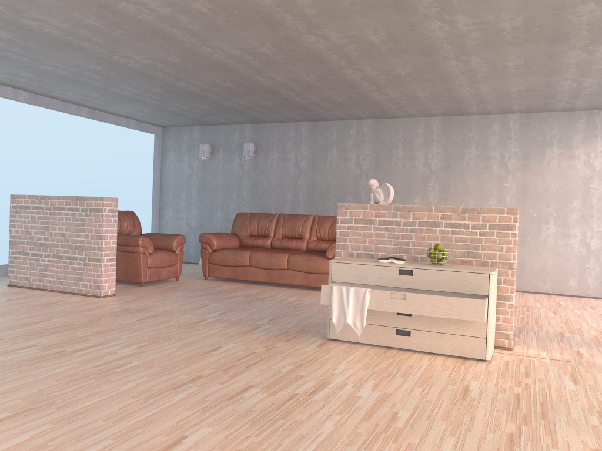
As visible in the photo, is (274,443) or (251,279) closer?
(274,443)

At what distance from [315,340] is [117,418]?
1847mm

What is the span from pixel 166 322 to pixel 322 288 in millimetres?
1469

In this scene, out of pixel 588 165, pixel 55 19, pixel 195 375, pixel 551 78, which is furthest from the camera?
pixel 588 165

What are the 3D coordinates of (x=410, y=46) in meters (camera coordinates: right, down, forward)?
(0.97, -1.58, 4.59)

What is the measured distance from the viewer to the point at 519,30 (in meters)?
4.12

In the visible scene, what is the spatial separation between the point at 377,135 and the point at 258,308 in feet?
12.9

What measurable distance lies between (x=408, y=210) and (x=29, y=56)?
4164 mm

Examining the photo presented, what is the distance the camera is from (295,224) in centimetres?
743

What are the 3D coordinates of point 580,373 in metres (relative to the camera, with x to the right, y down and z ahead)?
(1.78, 0.94, 3.32)

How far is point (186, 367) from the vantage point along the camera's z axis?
10.2 feet

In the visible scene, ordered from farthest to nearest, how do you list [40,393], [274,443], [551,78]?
[551,78]
[40,393]
[274,443]

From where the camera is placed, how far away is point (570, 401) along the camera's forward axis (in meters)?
2.79

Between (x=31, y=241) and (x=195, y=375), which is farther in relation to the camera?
(x=31, y=241)

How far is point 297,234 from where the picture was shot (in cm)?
740

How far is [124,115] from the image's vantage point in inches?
337

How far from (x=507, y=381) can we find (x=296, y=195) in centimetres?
578

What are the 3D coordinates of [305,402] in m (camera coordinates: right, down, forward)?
(0.03, 0.89, 2.62)

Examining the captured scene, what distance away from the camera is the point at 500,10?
3.75 m

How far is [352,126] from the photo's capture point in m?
8.16

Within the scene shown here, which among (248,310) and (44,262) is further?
(44,262)

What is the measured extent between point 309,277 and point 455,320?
3140 millimetres

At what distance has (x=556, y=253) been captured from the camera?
23.0ft
